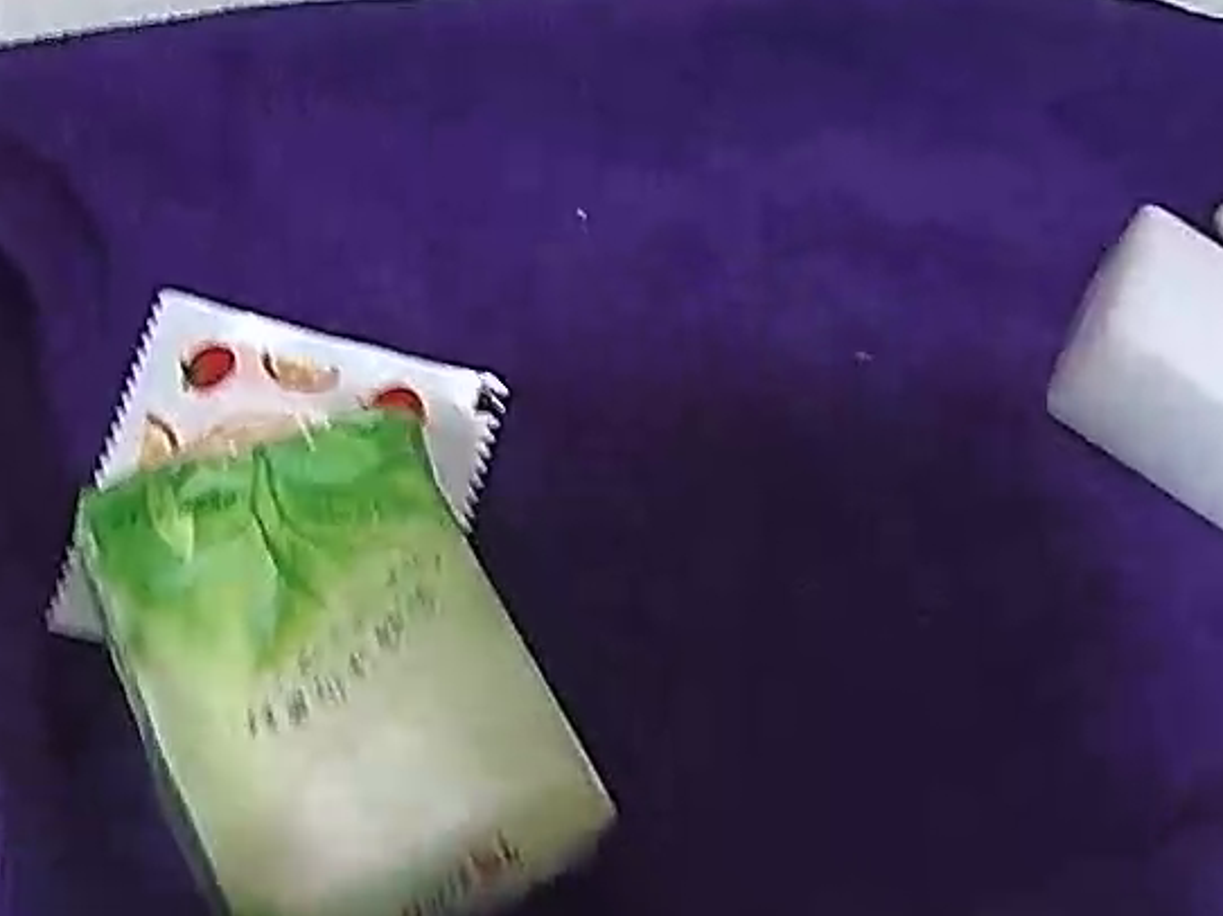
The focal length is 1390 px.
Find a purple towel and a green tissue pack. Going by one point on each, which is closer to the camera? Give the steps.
Purple towel: pixel (698, 278), depth ≈ 27.3 cm
Green tissue pack: pixel (357, 707), depth ≈ 18.5 cm
Comparison: 18.5 < 27.3
Closer: green tissue pack
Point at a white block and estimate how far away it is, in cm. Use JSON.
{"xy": [1212, 416], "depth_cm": 24.2}
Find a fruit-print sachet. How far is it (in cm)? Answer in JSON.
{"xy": [289, 373], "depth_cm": 24.1}
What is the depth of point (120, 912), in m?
0.173
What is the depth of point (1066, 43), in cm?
29.6
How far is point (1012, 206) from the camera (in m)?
0.298
